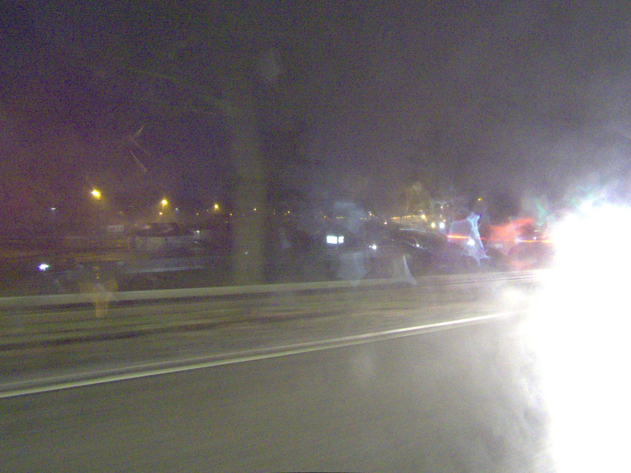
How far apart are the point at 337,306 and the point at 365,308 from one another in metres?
0.56

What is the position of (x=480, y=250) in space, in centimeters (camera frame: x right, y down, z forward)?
(723, 61, 1689)

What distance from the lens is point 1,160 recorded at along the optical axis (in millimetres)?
10586

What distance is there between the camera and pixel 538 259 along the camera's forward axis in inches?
701

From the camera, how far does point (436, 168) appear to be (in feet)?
57.1

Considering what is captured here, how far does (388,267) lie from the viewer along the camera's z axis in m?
13.0

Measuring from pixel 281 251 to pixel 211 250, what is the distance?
1.81 meters

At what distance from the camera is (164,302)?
197 inches

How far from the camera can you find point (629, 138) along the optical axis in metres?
20.4

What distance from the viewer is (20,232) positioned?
11.3 metres

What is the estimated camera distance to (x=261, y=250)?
1028 centimetres

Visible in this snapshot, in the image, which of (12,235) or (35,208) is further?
(12,235)

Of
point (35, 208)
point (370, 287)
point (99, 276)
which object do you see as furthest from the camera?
point (35, 208)

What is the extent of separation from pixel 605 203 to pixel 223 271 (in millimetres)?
39696

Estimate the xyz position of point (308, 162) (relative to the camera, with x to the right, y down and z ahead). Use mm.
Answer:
(-288, -3001, 16388)

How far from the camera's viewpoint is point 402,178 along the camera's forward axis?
59.5ft

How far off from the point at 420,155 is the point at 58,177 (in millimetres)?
14133

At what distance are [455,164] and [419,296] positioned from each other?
33.5 ft

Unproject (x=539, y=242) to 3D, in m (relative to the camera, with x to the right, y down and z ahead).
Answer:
(13.28, 0.34, 22.87)

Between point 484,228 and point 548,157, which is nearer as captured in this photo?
point 548,157

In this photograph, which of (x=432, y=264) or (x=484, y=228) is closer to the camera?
(x=432, y=264)

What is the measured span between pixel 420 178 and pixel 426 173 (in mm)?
783

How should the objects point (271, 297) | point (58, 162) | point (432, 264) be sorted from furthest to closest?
point (432, 264) → point (58, 162) → point (271, 297)
